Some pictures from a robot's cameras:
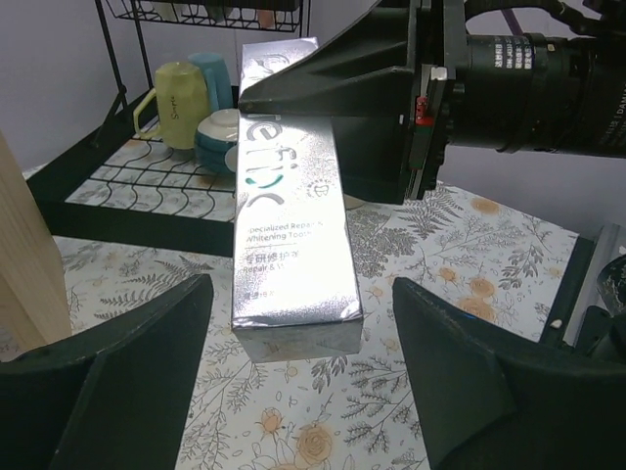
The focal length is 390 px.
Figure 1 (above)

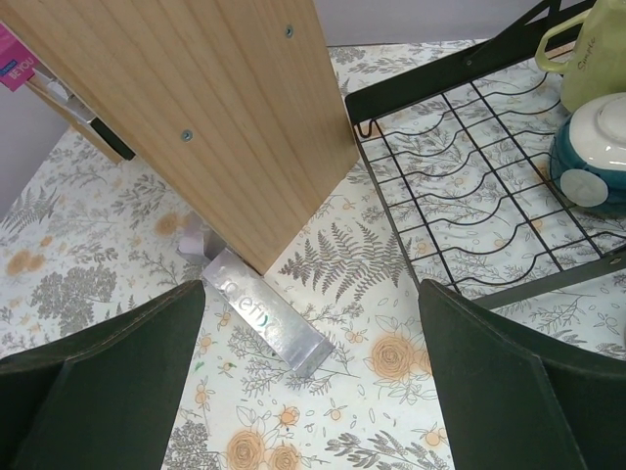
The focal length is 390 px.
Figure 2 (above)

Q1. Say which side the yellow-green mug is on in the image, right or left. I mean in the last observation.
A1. right

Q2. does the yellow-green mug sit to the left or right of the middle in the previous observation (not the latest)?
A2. left

